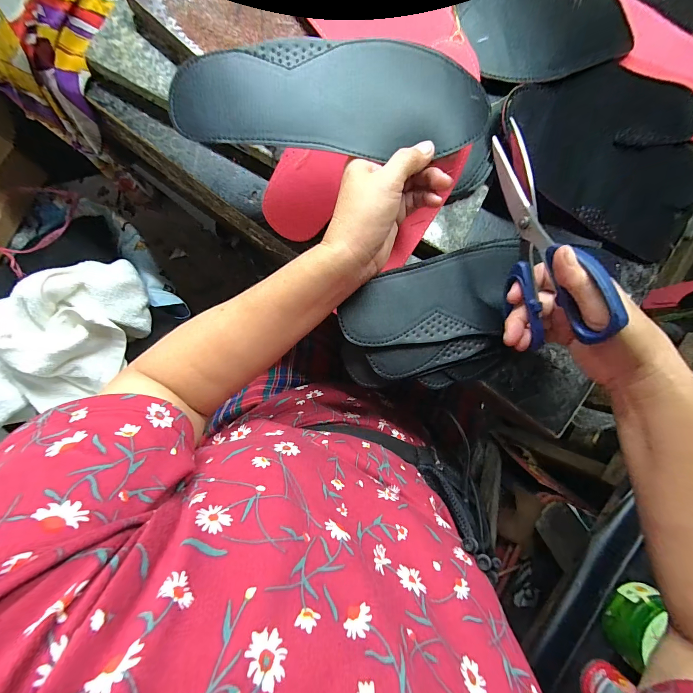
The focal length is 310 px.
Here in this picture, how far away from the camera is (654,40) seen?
1.200ft

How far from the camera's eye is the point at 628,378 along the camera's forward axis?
0.753 ft

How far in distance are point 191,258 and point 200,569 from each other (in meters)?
1.060

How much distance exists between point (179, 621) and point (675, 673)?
1.099 feet

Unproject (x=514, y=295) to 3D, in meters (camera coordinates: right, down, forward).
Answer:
(0.151, -0.046, 0.276)

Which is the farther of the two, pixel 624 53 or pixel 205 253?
pixel 205 253

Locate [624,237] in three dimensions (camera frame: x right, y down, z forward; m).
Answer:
(0.316, -0.124, 0.350)

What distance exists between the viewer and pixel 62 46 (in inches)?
11.46

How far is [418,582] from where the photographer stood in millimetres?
210

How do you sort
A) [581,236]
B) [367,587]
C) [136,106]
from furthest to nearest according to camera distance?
[581,236] → [136,106] → [367,587]

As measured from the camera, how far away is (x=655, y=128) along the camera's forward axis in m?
0.355

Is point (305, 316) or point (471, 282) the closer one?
point (305, 316)

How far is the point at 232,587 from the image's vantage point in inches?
5.69

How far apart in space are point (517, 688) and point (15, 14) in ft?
2.083

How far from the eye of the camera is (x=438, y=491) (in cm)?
35.8

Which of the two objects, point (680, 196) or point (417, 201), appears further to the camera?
point (680, 196)

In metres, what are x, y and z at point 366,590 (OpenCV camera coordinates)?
(0.012, 0.141, 0.178)

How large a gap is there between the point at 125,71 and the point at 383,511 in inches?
18.20

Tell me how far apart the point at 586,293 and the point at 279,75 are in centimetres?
28.0

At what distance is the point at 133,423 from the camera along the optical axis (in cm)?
19.2

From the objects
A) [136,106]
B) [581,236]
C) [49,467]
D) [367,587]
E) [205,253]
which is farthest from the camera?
[205,253]

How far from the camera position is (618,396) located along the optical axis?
24.2cm

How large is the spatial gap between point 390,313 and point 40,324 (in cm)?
41.2
